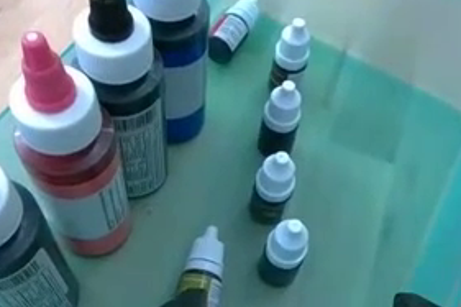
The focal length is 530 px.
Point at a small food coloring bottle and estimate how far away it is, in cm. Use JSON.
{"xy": [274, 179], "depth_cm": 24.0}
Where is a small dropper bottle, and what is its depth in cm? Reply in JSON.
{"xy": [281, 117], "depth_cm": 25.7}
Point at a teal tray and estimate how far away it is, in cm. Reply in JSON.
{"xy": [406, 153], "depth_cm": 29.7}
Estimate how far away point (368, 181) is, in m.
0.29
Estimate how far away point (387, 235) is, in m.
0.27
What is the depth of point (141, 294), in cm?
24.4
